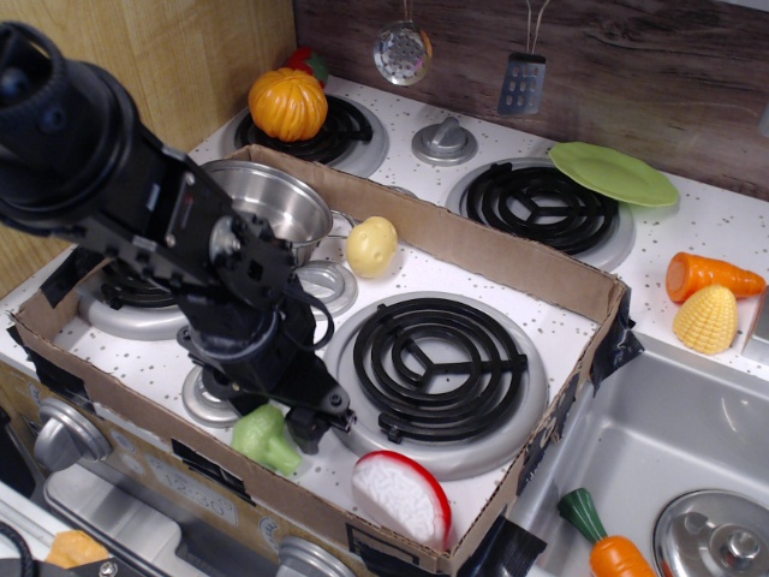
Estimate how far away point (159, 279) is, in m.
0.299
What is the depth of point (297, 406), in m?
0.370
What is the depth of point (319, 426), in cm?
37.3
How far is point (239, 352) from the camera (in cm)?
31.8
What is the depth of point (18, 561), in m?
0.262
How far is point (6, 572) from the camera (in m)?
0.260
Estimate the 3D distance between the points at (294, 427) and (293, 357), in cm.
3.5
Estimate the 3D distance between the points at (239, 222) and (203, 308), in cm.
4.6
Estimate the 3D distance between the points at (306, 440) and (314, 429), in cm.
1.3
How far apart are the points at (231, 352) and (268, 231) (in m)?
0.056
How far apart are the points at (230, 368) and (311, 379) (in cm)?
4.0
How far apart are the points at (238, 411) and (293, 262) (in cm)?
12.2
